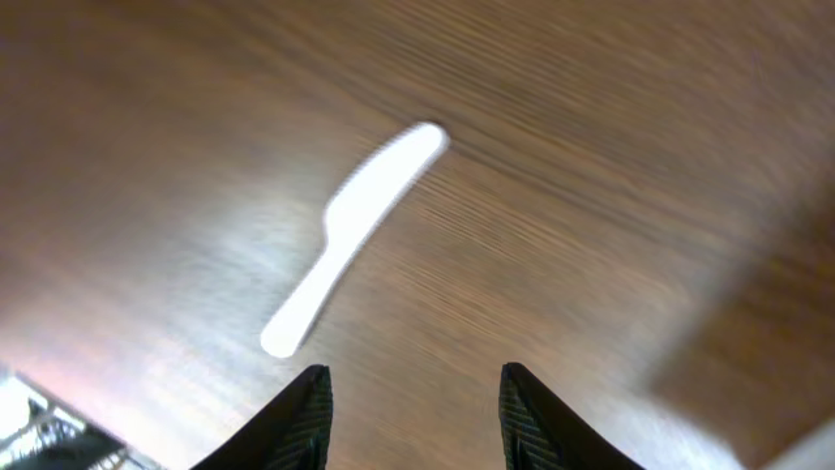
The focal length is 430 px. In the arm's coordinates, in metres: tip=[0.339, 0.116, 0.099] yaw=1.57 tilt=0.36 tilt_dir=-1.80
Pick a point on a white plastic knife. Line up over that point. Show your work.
White plastic knife: pixel (372, 189)
Spot straight below the gripper: (500, 230)
Gap right in the image ~ -0.062 m
Gap up in the image ~ 0.012 m
Image right, in the arm's axes = (cos(yaw), sin(yaw)) = (cos(1.57), sin(1.57)) = (0.001, 1.000)
Image up, in the arm's axes = (-sin(yaw), cos(yaw)) = (-1.000, 0.001)
Move = gap right * image right + gap up * image up = -0.062 * (0.001, 1.000) + 0.012 * (-1.000, 0.001) = (-0.012, -0.062) m
New position = tip + move = (0.339, 0.116) + (-0.012, -0.062) = (0.327, 0.054) m
Length of the move = sqrt((-0.012)**2 + (-0.062)**2) = 0.063 m
Lined up to begin with (within 0.02 m)? 0.063 >= 0.02, so no
